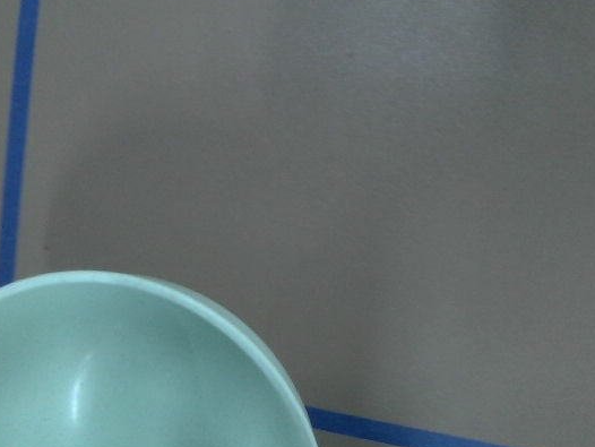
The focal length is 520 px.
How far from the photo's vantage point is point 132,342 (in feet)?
0.60

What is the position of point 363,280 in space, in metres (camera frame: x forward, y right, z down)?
(0.237, 0.030, 0.025)

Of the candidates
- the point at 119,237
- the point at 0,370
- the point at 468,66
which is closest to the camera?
the point at 0,370

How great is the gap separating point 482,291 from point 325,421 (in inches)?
3.65

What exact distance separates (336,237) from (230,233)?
49 millimetres

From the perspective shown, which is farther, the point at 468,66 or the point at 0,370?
the point at 468,66

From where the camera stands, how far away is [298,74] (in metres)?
0.23

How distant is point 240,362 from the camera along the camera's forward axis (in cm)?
18.1

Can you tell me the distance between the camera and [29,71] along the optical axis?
0.806ft

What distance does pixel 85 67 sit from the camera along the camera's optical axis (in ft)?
0.80

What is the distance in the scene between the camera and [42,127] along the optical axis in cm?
24.7

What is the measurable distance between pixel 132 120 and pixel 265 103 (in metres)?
0.06

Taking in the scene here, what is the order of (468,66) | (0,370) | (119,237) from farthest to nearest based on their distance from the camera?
(119,237) → (468,66) → (0,370)

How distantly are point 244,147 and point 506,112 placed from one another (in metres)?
0.11

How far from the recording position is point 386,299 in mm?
237

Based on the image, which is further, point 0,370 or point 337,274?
point 337,274

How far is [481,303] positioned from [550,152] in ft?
0.23

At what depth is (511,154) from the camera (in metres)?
0.23

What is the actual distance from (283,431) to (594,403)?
0.14m

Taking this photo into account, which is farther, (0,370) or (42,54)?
(42,54)

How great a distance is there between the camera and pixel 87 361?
18.4cm

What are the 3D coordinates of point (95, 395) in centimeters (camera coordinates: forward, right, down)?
(18.6, -7.3, 6.2)

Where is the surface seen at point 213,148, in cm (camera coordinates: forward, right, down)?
(23.9, -3.9, -3.5)
